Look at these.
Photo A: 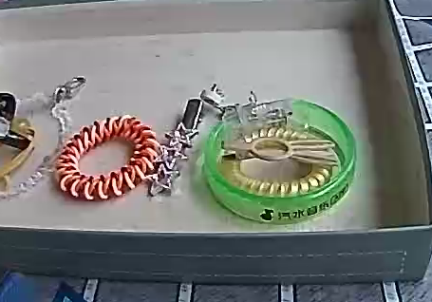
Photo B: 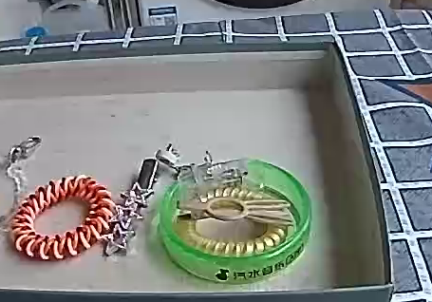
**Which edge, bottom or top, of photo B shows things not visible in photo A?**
Top.

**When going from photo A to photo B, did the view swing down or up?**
Up.

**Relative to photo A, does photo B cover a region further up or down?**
Up.

